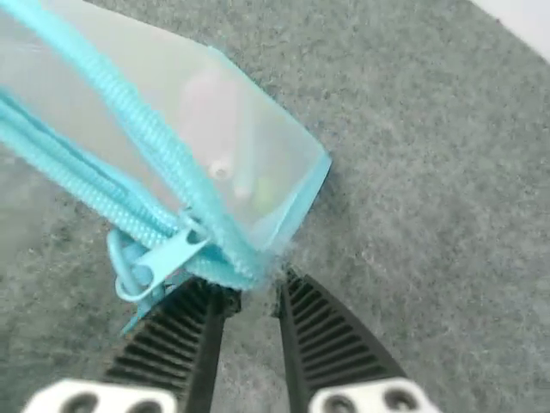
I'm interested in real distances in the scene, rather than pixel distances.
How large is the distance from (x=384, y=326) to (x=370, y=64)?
21.5 cm

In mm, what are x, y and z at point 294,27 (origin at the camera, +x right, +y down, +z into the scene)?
(9, -152, 330)

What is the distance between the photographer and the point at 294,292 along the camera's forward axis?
0.113m

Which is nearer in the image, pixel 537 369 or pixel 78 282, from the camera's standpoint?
pixel 78 282

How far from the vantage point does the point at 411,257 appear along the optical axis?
289mm

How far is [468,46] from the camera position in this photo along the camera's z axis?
359mm

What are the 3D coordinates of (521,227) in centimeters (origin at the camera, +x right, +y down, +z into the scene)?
(19.2, 1.7, 31.4)

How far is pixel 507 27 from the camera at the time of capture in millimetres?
373

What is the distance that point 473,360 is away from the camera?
273 mm

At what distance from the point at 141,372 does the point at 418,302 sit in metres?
0.241

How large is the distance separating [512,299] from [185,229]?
11.23 inches

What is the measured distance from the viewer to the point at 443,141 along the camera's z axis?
0.325 metres

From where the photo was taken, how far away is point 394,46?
0.344 metres

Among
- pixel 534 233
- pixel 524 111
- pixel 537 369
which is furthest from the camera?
pixel 524 111

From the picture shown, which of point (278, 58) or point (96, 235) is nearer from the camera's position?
point (96, 235)

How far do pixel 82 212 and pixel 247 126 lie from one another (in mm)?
126

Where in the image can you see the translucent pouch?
(95,95)

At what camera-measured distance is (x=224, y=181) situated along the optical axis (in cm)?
26.8
